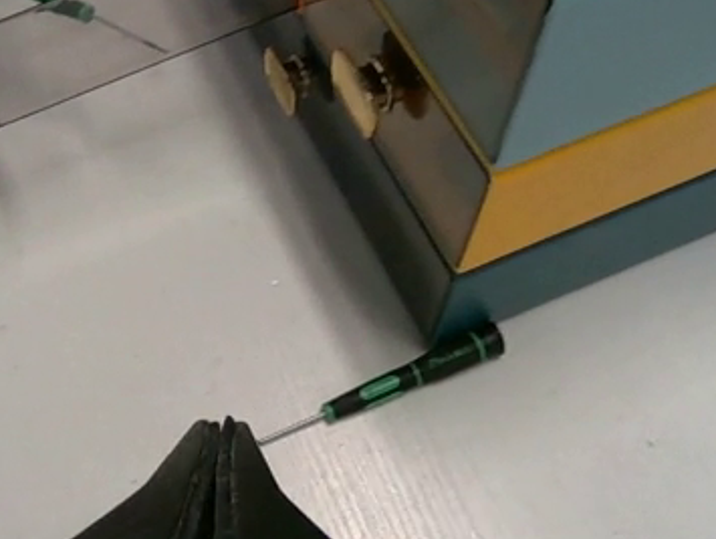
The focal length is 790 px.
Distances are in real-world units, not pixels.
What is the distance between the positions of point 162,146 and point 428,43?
0.756 feet

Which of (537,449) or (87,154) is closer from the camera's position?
(537,449)

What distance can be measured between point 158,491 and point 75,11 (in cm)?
30.1

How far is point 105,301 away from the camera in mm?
423

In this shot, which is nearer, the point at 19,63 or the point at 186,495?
the point at 186,495

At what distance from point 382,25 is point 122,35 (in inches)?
5.06

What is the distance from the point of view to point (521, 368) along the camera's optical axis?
0.421m

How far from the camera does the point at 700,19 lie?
0.265 meters

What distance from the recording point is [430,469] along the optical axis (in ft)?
1.282

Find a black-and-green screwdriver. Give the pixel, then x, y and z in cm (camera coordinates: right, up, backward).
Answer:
(416, 378), at (2.9, -5.6, -40.4)

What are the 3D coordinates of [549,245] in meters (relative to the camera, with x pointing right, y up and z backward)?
(0.083, 0.010, -0.365)

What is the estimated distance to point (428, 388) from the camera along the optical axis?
41.2 cm

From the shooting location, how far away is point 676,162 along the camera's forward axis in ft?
1.158

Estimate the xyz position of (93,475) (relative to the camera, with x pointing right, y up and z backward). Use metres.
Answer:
(-0.132, -0.103, -0.375)

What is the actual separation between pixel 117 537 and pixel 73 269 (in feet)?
1.224

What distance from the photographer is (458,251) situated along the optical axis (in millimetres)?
336

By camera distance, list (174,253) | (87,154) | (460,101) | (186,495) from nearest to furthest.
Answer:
(186,495), (460,101), (174,253), (87,154)

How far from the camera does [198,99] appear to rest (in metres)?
0.495
